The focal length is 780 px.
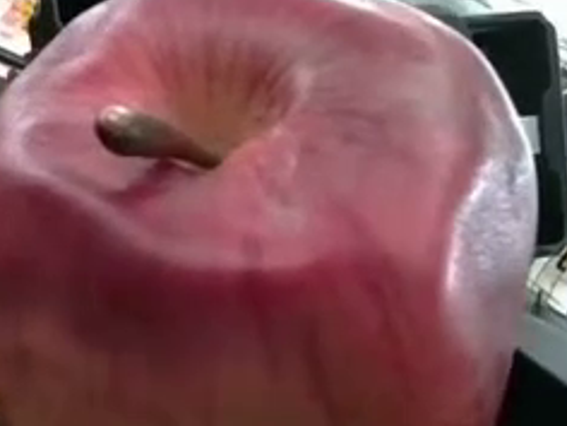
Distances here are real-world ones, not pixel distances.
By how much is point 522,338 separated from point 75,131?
53 millimetres

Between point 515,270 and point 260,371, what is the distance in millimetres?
28

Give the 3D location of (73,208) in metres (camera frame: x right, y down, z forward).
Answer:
(-0.020, 0.000, 0.071)

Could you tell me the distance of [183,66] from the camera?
0.268ft

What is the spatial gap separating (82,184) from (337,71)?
2.8 cm

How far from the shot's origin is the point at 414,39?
0.08m

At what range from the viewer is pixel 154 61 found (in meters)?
0.08

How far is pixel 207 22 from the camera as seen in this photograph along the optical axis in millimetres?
84

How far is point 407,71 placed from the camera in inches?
3.14

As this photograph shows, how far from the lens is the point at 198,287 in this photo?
6.8cm

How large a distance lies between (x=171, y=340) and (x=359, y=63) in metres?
0.03

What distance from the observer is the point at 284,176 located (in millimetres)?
74

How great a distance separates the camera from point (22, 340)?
72 mm

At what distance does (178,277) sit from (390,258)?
1.8 cm

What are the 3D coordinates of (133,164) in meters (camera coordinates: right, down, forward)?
(-0.015, -0.005, 0.074)

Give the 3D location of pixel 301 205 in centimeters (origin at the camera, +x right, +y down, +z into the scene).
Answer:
(0.1, -0.1, 7.2)

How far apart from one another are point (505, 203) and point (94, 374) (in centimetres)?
4.2

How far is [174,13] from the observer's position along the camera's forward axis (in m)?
0.08
